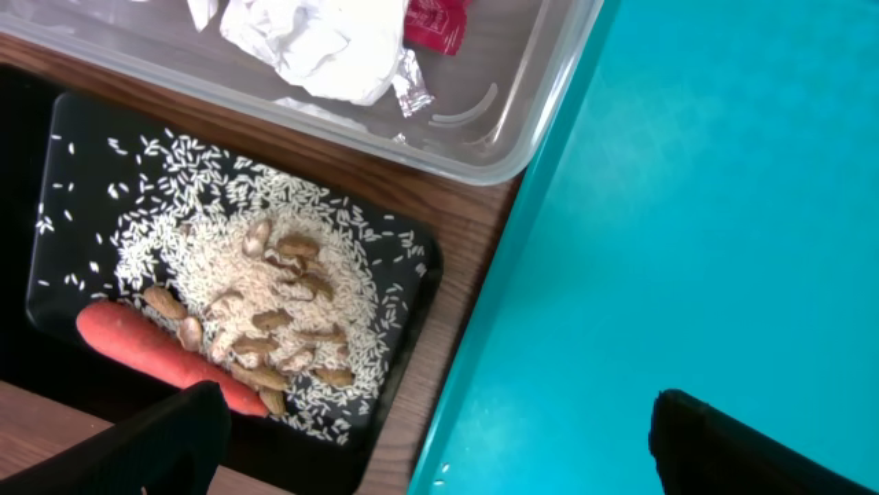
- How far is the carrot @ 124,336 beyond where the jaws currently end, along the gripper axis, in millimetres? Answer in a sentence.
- Projected onto the approach axis, the distance from the fingertips to the carrot @ 124,336 comes to 155 mm.
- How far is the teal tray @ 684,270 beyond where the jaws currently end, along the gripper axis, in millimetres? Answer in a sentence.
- Projected onto the approach axis, the distance from the fingertips to the teal tray @ 684,270 comes to 158 mm.
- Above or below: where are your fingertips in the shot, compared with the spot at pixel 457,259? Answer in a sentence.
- In the shot, the fingertips are below the spot at pixel 457,259.
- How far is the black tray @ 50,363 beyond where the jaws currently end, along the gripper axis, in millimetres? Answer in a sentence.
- Projected onto the approach axis, the distance from the fingertips to the black tray @ 50,363 comes to 163 mm.
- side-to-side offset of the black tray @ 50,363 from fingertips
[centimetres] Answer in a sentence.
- To line the gripper up with the black tray @ 50,363, it needs to move 26.6 cm to the left.
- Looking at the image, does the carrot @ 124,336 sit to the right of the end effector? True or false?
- false
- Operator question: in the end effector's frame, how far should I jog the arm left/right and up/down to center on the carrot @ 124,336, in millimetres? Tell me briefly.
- You'd move 200 mm to the left and 100 mm down.
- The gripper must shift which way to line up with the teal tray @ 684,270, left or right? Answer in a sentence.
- Horizontally, the teal tray @ 684,270 is offset from the gripper to the right.
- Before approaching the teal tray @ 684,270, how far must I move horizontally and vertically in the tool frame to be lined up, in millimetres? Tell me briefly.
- Go 143 mm to the right and 53 mm down.
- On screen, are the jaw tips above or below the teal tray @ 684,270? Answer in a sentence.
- In the photo, the jaw tips are below the teal tray @ 684,270.
